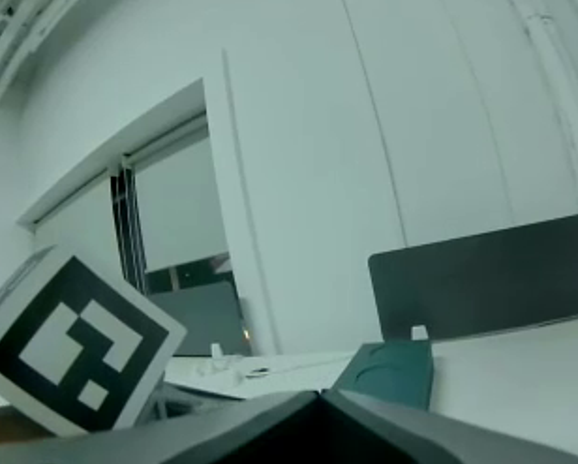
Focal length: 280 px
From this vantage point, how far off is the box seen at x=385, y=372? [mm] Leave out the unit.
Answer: 424
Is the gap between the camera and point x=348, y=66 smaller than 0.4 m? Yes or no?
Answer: No
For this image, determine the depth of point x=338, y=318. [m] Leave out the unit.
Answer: 0.817
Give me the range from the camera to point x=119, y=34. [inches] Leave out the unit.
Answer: 52.2
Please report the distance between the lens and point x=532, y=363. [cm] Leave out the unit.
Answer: 38.2
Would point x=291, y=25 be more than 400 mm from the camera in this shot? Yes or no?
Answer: Yes
